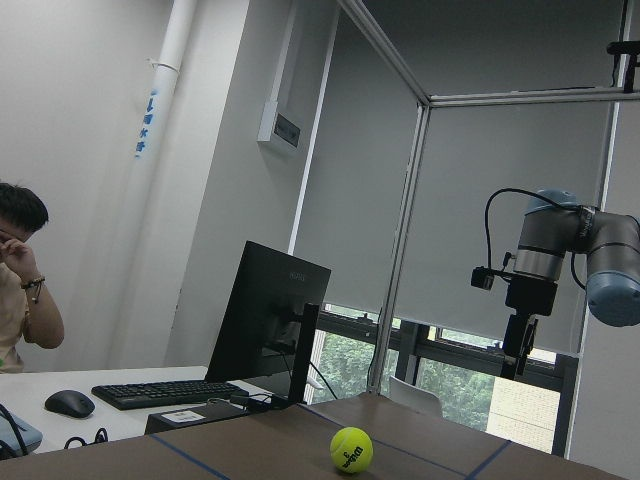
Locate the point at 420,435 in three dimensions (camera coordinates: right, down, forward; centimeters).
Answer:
(22.2, 42.9, 102.7)

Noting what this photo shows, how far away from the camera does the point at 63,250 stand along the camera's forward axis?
7.623ft

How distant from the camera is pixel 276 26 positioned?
2.691 meters

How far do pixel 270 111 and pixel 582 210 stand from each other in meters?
2.156

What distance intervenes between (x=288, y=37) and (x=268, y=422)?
244.4 centimetres

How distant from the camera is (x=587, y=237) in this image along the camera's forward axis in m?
0.737

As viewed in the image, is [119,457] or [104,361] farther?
[104,361]

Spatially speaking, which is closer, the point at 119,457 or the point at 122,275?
the point at 119,457

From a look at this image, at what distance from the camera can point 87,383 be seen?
4.007ft

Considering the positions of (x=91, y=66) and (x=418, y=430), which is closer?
(x=418, y=430)

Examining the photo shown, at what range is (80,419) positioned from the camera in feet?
3.194

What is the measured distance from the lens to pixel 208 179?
2345mm

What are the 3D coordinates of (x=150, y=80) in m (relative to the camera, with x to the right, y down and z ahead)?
(-0.967, -0.919, 2.642)

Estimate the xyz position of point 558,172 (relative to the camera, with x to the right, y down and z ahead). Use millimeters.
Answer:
(1235, -360, 2406)

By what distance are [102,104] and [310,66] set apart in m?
1.317

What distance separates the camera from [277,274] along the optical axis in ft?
3.750

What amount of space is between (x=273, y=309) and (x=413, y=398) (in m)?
1.136

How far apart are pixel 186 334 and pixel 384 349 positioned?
1309mm

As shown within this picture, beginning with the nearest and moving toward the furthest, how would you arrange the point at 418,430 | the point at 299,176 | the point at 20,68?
1. the point at 418,430
2. the point at 20,68
3. the point at 299,176

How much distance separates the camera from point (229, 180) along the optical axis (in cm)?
247.5

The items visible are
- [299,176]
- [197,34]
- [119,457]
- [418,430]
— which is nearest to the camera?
[119,457]

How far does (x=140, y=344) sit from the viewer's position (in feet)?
7.610

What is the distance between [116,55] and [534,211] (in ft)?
7.857
